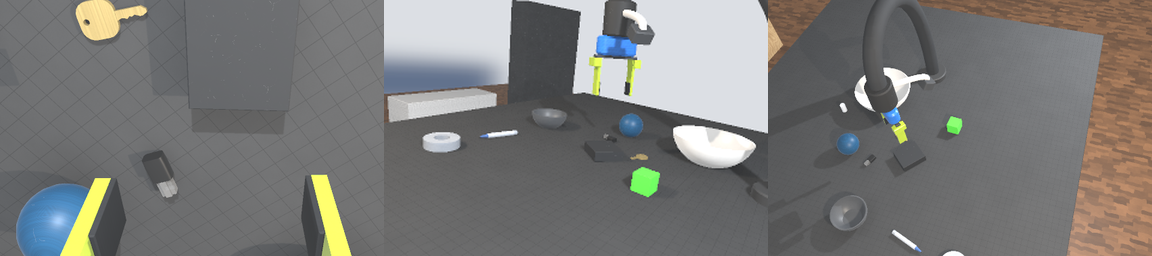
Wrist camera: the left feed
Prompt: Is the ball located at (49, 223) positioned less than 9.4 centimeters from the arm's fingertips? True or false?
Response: False

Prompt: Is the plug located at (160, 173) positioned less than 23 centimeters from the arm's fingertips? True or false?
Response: True

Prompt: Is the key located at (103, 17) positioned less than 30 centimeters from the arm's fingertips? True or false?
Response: True

